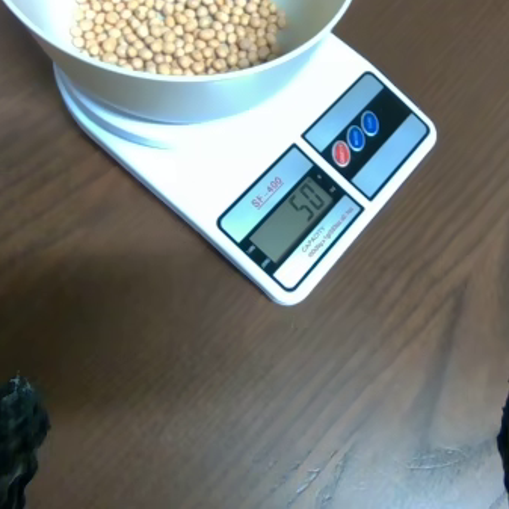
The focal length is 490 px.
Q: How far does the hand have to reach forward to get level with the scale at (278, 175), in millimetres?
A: 190
